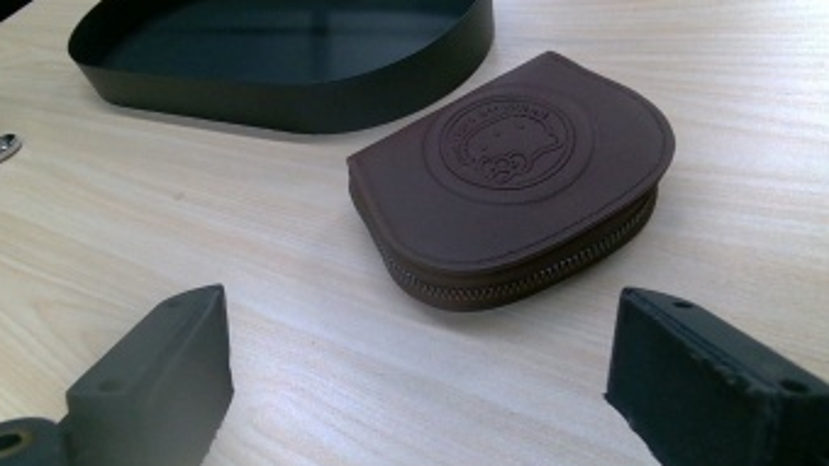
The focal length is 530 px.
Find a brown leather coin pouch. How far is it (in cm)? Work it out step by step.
Position in the image: (503, 191)
Edge pixels: (382, 252), (659, 114)
Size in pixels = √((659 - 382)² + (252 - 114)²) = 309 px
True size ≈ 10.7 cm
Distance = focal length × true size / size in pixels = 530 × 10.7 / 309 = 18.4 cm
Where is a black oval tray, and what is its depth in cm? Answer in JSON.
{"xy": [288, 59], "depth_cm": 32.3}
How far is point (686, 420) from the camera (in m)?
0.08
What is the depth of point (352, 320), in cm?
19.4
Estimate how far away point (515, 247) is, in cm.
16.5
